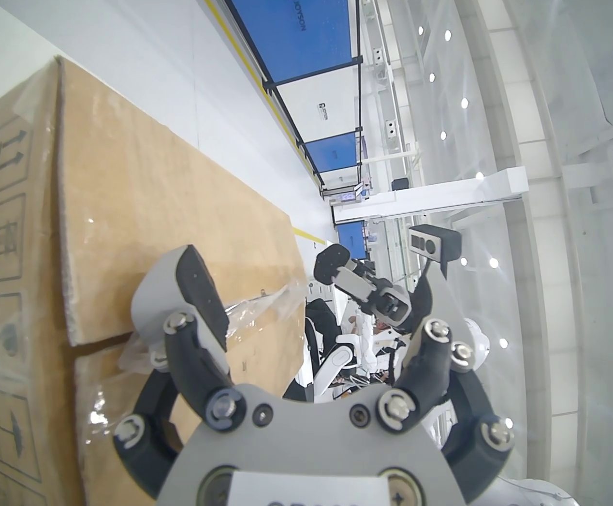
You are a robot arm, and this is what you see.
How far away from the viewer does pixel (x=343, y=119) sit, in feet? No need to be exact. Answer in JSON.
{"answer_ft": 11}
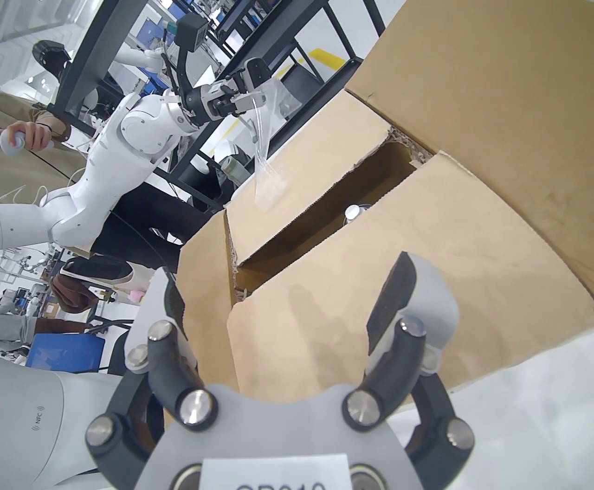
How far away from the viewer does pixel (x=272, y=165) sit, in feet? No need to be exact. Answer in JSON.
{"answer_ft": 1}
